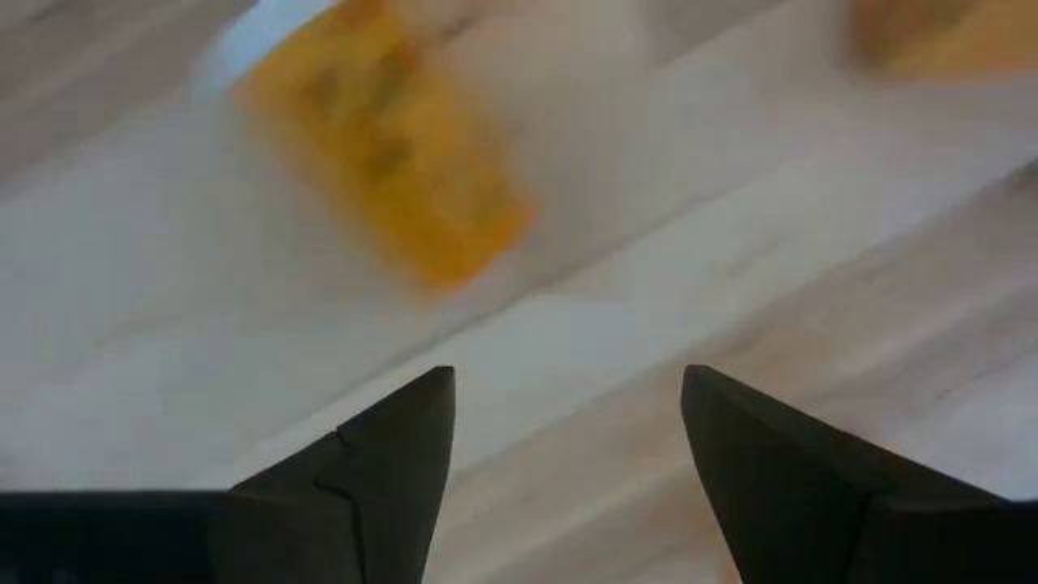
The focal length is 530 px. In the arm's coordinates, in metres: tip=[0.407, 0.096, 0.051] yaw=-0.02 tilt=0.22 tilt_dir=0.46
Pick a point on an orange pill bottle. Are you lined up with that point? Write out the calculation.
Orange pill bottle: pixel (390, 138)
Where the gripper would land: (517, 304)
Offset right in the image ≈ -0.036 m
Offset up in the image ≈ 0.049 m
Image right, in the arm's axes = (cos(yaw), sin(yaw)) = (cos(-0.02), sin(-0.02)) = (1.000, -0.020)
Image up, in the arm's axes = (-sin(yaw), cos(yaw)) = (0.020, 1.000)
Move = offset right * image right + offset up * image up = -0.036 * (1.000, -0.020) + 0.049 * (0.020, 1.000) = (-0.035, 0.050) m
New position = tip + move = (0.407, 0.096) + (-0.035, 0.050) = (0.372, 0.146) m
Length of the move = sqrt((-0.035)^2 + 0.050^2) = 0.061 m
Lined up (within 0.02 m)? 0.061 >= 0.02, so no
